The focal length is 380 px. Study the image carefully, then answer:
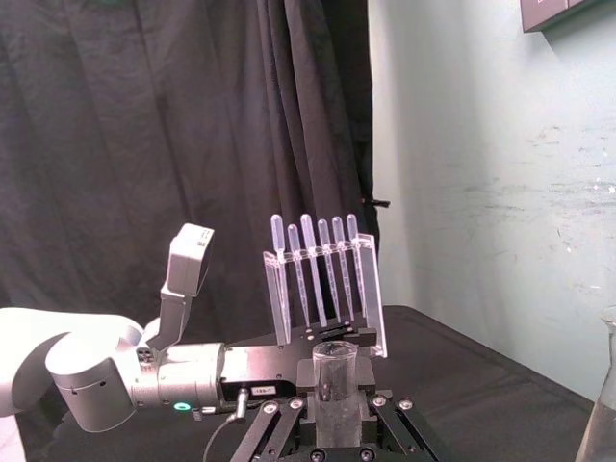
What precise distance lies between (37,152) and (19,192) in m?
0.123

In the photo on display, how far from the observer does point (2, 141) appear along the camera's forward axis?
1.018 metres

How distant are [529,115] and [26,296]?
1.359 metres

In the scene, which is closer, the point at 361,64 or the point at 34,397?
the point at 34,397

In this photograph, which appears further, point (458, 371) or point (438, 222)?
point (438, 222)

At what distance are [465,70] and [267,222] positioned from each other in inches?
26.06

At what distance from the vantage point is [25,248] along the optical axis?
1.065 metres

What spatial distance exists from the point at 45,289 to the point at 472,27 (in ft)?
4.303

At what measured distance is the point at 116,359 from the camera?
0.324 metres

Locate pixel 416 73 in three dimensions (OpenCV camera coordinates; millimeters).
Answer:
(294, -460, 1060)

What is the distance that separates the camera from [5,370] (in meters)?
0.320

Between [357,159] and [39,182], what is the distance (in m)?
0.901

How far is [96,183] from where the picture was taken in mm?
1082

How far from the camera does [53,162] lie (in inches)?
41.38

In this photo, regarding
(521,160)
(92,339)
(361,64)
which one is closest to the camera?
(92,339)

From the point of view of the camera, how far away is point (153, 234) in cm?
113.5

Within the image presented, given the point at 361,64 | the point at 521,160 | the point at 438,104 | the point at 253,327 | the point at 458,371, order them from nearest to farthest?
the point at 458,371 → the point at 521,160 → the point at 438,104 → the point at 361,64 → the point at 253,327

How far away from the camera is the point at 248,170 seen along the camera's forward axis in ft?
3.786

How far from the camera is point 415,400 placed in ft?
1.533

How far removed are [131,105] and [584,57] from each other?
1068mm

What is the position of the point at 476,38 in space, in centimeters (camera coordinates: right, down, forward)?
(36.3, -43.6, 82.5)

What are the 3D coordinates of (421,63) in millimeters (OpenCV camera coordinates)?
(298, -475, 1027)

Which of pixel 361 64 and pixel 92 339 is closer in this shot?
pixel 92 339
